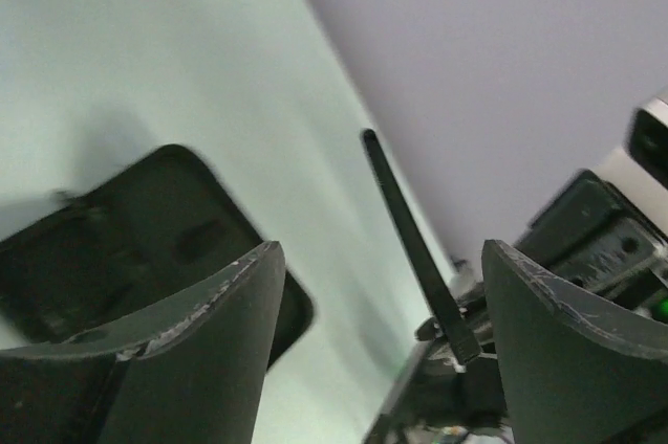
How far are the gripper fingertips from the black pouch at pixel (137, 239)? Estimated at 29.7 centimetres.
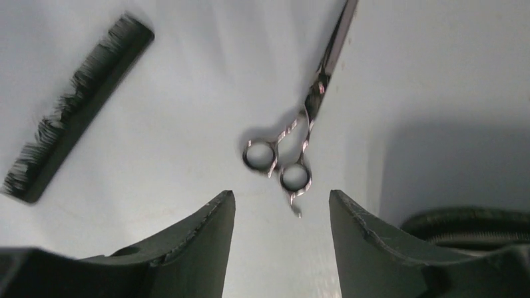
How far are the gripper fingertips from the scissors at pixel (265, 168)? Estimated at 6.3 centimetres.
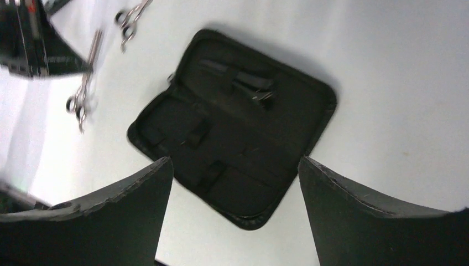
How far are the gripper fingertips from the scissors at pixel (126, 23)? Estimated at 35.4 centimetres.
